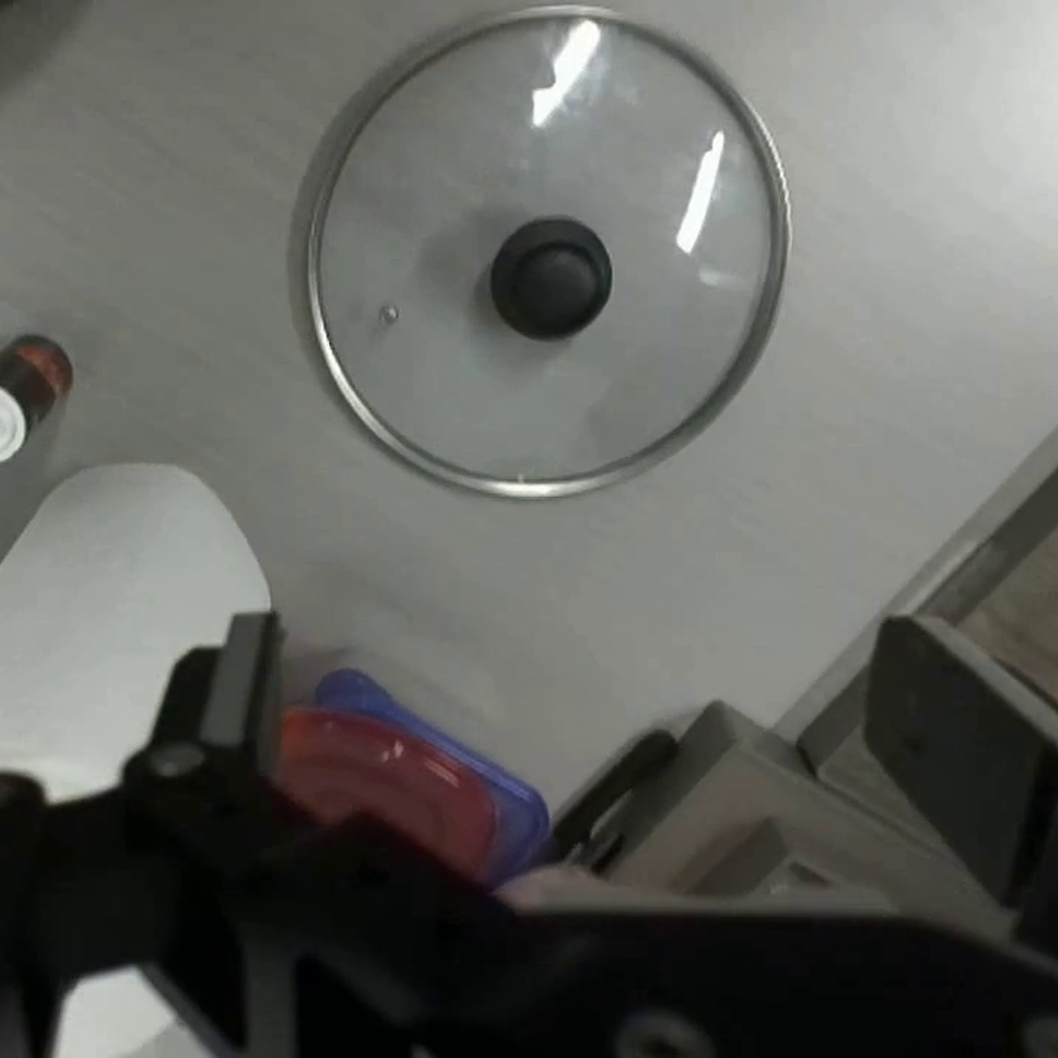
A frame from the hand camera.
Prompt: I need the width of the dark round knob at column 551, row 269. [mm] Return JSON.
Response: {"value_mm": 58}

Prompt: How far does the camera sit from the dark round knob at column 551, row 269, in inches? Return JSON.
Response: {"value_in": 20.5}

